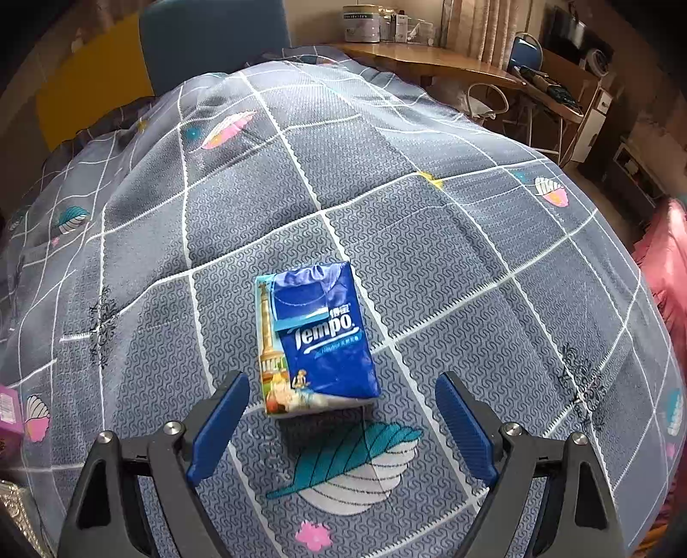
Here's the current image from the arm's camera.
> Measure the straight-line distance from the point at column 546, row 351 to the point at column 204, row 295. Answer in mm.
~237 mm.
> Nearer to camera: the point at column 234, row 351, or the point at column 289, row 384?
The point at column 289, row 384.
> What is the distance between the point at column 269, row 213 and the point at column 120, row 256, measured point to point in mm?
~152 mm.
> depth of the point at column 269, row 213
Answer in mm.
~186 mm.
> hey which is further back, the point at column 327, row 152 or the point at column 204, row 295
The point at column 327, row 152.
